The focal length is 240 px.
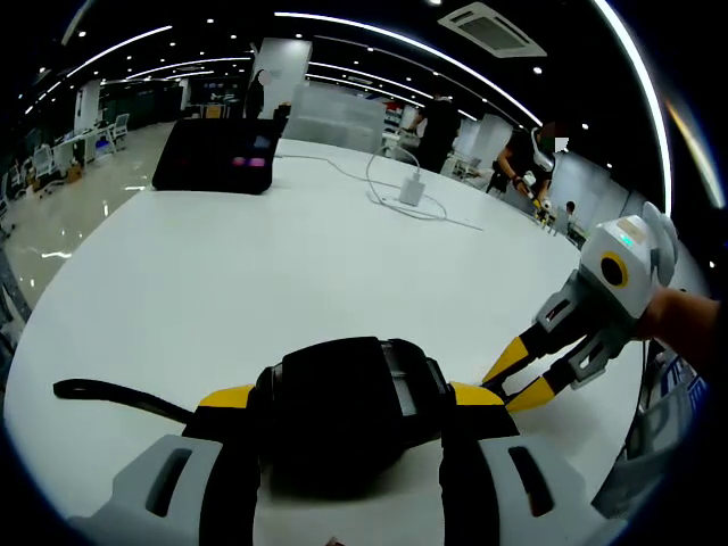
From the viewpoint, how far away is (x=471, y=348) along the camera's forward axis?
221 mm

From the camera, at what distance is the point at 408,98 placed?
4.793 meters

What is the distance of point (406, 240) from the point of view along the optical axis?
1.221 feet

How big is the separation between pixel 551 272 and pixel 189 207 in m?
0.832

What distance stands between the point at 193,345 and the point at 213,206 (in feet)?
0.806

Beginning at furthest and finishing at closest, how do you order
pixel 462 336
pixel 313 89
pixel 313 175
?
pixel 313 89
pixel 313 175
pixel 462 336

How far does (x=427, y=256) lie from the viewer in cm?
34.8

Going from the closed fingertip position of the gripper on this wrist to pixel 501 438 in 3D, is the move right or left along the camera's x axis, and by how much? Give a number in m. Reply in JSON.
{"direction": "right", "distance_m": 0.043}

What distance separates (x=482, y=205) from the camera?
0.842 meters

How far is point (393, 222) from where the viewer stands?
414mm

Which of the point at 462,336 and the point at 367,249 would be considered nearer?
the point at 462,336

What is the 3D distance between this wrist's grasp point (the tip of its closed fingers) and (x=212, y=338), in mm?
125

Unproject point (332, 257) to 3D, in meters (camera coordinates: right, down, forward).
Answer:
(-0.029, -0.023, 0.282)

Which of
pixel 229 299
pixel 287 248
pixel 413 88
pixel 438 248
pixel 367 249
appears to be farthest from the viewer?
pixel 413 88

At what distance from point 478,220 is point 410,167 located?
0.496 meters

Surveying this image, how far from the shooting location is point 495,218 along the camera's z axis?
73.1 centimetres

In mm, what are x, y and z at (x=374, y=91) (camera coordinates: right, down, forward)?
(447, -4725, 4815)

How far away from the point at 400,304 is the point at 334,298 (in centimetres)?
7.0

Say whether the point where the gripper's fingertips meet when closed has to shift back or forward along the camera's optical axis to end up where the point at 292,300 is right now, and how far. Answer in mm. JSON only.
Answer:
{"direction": "forward", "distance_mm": 99}

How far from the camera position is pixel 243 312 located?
18.8 cm

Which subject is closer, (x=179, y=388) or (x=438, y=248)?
(x=179, y=388)

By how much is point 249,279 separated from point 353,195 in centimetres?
31.9

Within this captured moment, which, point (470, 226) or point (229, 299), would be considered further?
point (470, 226)

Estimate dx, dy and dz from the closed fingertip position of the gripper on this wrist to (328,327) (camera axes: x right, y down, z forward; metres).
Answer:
(-0.028, -0.016, 0.087)

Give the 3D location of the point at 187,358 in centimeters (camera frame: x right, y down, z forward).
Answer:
(-12.6, 6.1, 13.8)

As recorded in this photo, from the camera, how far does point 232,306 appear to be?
0.618 feet

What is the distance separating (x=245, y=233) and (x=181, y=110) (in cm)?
592.9
